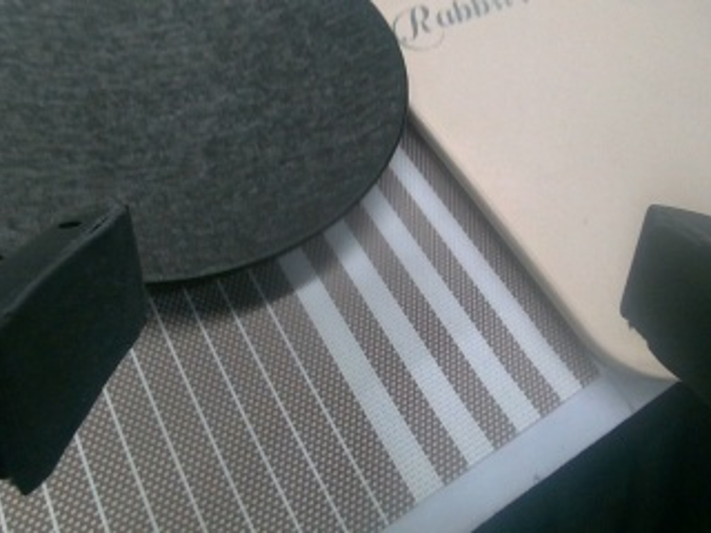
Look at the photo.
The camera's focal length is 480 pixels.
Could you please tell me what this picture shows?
It shows a dark grey round object and a pale beige board with rounded corners on a brown and white striped woven mat, seen between two dark gripper fingers.
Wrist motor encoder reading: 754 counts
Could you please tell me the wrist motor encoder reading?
The wrist motor encoder reads 754 counts.
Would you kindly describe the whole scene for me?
A woven mat with thin and thick pale stripes lies on a white surface, with a dark grey, fabric-looking disc covering part of it at the upper left. A beige board with decorative lettering along its top sits on the right. Two black gripper fingers come in from the left and right edges, and the lower right corner is dark.
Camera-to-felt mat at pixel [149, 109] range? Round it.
0.21 m
